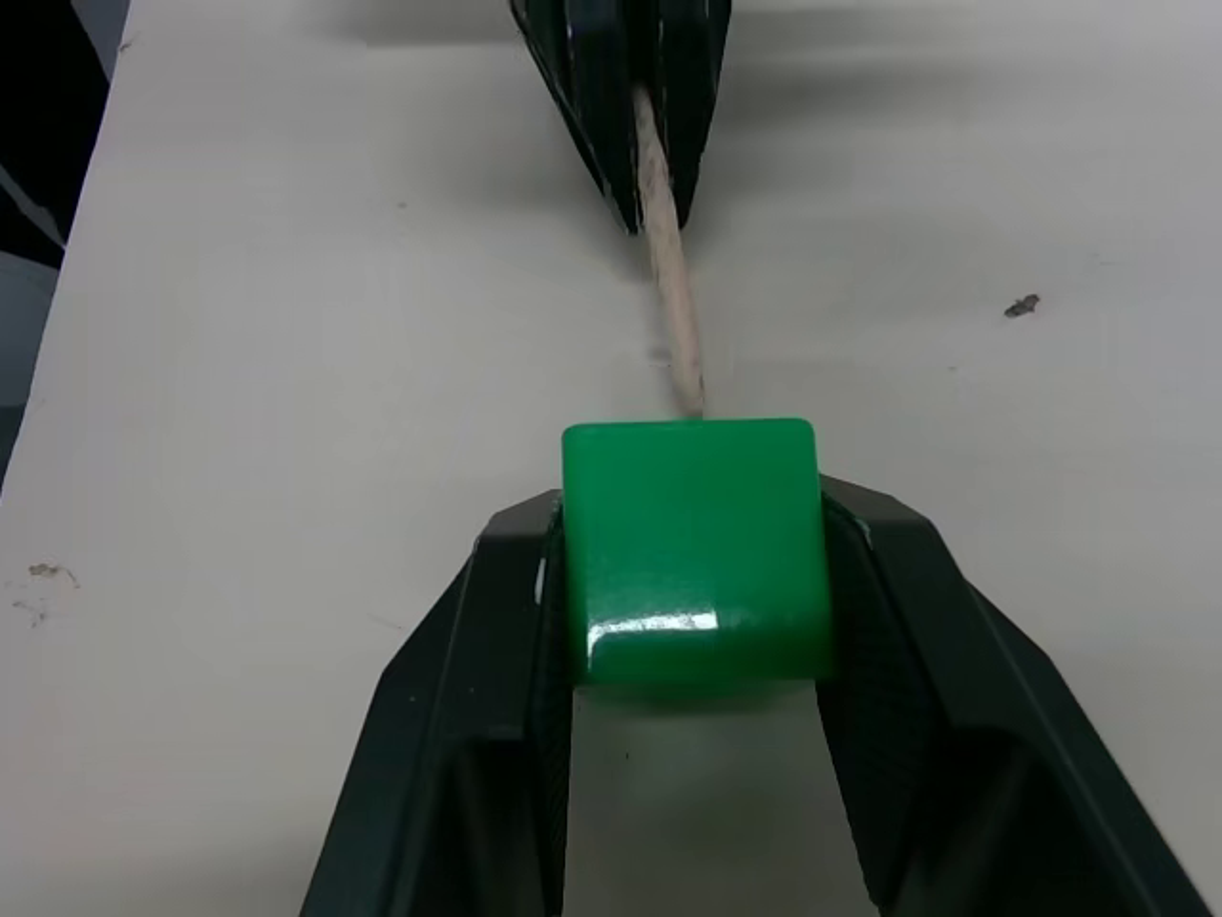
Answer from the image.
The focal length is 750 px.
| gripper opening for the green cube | 3 centimetres |
